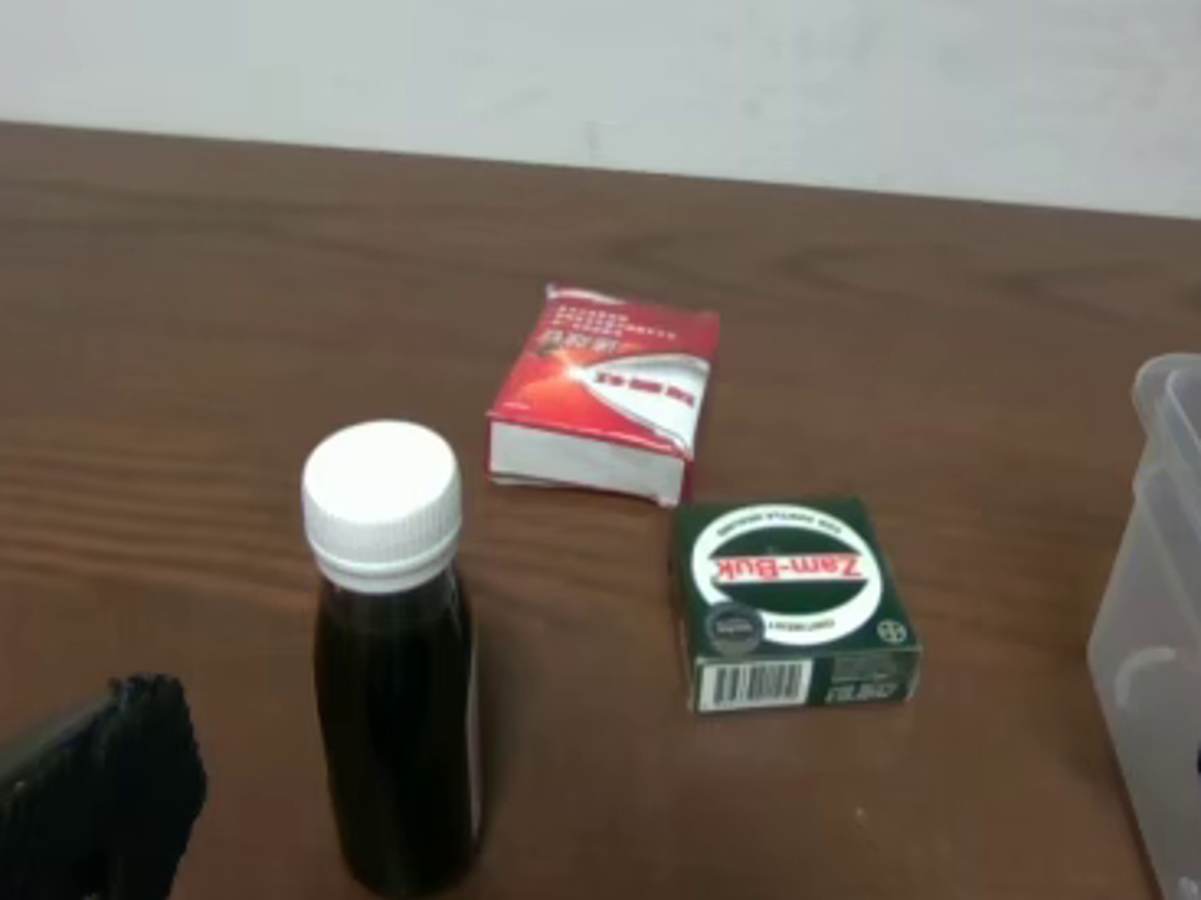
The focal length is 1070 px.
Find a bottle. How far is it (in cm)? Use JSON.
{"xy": [394, 652], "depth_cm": 20.8}
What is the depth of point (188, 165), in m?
0.59
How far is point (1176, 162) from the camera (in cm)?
59.8
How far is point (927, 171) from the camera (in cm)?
60.8
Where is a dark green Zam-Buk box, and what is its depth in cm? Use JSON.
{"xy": [803, 639], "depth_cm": 29.0}
